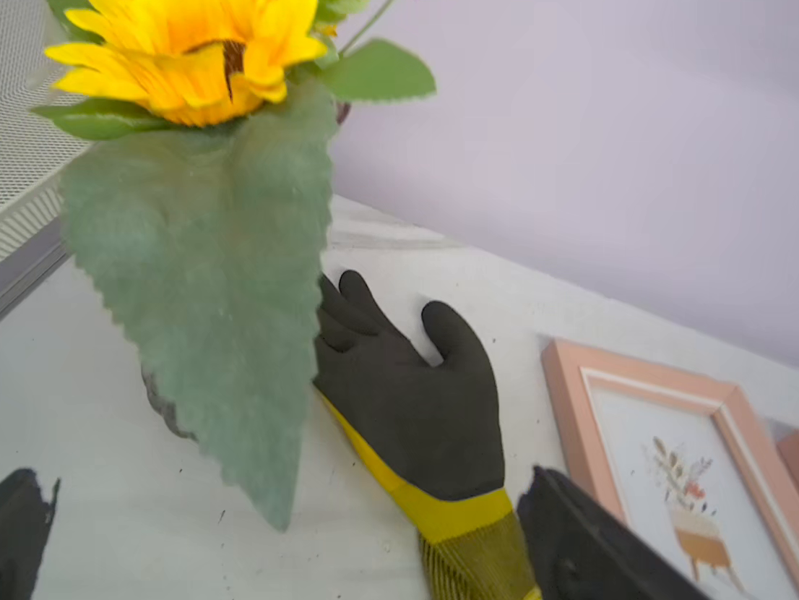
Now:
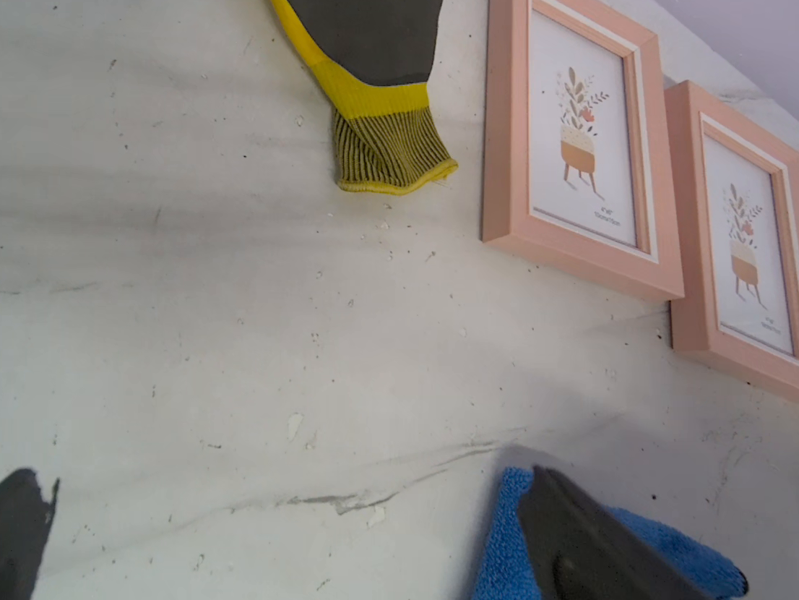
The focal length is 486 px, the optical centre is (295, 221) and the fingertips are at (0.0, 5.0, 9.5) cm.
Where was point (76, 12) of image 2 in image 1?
[195, 471]
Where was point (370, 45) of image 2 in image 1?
[440, 459]
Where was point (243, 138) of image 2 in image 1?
[336, 575]
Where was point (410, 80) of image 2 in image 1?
[486, 489]
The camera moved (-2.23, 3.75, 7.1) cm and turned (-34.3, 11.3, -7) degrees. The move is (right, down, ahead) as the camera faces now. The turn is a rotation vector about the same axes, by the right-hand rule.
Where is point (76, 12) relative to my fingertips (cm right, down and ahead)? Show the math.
Match in image 1: (195, 471)
Lens distortion: small, but non-square pixels can throw off triangulation
Depth by eye ≈ 23.0 cm
Right of the camera ≈ -10.4 cm
Down from the camera ≈ -9.2 cm
Offset = (right, down, depth) - fingertips = (-10.4, -9.2, 23.0) - (0.0, 5.0, 9.5) = (-10.4, -14.2, 13.5) cm
Between the fingers? no
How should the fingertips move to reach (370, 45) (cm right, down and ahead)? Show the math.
Match in image 1: (440, 459)
Lens distortion: small, but non-square pixels can throw off triangulation
Depth by eye ≈ 26.3 cm
Right of the camera ≈ 4.1 cm
Down from the camera ≈ -8.9 cm
Offset = (right, down, depth) - fingertips = (4.1, -8.9, 26.3) - (0.0, 5.0, 9.5) = (4.1, -13.9, 16.8) cm
Between the fingers? no
